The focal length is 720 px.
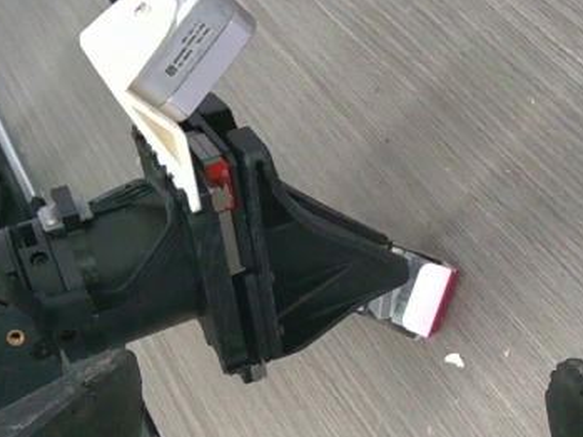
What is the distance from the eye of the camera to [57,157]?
23.18 inches

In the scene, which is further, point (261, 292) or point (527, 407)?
point (527, 407)

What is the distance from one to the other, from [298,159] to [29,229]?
193 millimetres

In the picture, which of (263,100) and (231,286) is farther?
(263,100)

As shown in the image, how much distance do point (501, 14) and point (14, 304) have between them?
0.268 m

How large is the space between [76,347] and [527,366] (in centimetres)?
19.7

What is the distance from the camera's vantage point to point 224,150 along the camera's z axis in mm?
260

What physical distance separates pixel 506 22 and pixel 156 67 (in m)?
0.207

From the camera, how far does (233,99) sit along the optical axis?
0.478m

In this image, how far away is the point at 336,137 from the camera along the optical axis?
16.45 inches

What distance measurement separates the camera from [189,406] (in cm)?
45.2

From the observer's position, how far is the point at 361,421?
14.66 inches

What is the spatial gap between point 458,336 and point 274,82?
200mm

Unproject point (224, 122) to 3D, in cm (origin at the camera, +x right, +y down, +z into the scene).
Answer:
(-2.5, -3.7, 29.1)

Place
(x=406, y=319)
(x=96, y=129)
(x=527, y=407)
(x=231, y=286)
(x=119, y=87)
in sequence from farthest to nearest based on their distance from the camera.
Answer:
(x=96, y=129) → (x=406, y=319) → (x=527, y=407) → (x=231, y=286) → (x=119, y=87)

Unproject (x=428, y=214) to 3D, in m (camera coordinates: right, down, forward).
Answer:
(0.071, -0.002, 0.371)

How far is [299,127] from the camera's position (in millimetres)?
438

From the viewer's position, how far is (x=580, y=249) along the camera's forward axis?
0.318 m

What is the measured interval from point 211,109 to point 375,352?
160mm

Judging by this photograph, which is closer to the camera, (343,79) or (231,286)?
(231,286)

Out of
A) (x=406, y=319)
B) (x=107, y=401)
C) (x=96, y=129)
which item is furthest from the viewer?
(x=96, y=129)

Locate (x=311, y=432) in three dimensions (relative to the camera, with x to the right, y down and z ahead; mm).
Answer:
(11, 118, 391)

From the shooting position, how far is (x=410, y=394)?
35.7cm
